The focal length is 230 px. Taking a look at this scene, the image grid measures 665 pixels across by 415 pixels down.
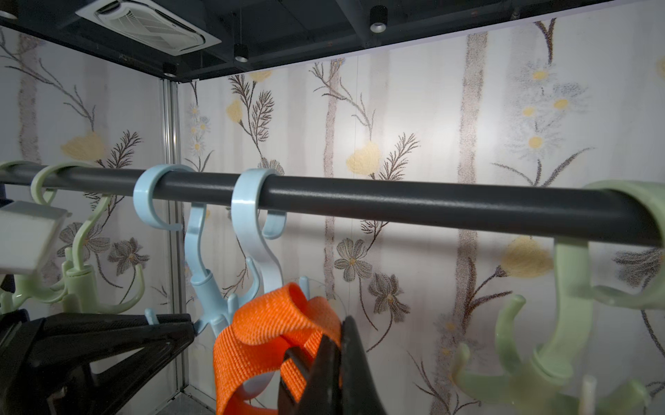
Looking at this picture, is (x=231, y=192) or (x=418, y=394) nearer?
(x=231, y=192)

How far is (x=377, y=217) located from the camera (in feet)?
0.403

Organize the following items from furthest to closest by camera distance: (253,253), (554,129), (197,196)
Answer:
(554,129) → (197,196) → (253,253)

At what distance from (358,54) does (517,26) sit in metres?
0.281

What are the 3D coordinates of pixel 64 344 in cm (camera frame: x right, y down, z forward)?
(-16.5, 8.1, 14.1)

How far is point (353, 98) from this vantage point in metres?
0.517

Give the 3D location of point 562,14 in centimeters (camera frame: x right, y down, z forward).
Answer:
(35.2, -27.2, 36.3)

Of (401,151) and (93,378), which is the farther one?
(401,151)

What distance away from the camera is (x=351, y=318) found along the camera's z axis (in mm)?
97

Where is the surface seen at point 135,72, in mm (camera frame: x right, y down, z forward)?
(-561, -333, 648)

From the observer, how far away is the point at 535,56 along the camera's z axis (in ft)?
1.249

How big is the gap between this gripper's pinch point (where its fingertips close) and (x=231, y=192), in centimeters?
9.9

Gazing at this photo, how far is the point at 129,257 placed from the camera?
676 mm

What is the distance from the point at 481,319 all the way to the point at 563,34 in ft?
1.540

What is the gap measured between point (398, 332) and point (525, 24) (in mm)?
584

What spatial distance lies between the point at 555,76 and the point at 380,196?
0.451 meters

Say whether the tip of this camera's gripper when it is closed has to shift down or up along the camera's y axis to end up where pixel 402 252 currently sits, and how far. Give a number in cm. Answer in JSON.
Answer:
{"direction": "down", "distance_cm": 5.3}

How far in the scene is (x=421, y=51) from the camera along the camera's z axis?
45.3cm

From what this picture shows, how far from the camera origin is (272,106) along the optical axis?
604 mm

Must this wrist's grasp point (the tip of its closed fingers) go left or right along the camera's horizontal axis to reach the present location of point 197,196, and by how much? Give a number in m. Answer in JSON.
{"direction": "left", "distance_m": 0.094}

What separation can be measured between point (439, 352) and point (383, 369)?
13.6 cm

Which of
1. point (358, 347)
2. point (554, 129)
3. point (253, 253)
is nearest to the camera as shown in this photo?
point (358, 347)

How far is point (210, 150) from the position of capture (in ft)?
2.316

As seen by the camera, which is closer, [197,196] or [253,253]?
[253,253]

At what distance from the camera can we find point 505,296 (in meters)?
0.427

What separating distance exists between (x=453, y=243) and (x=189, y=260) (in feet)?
1.447

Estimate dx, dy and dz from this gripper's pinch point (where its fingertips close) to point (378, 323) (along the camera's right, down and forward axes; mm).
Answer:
(93, 210, 439)
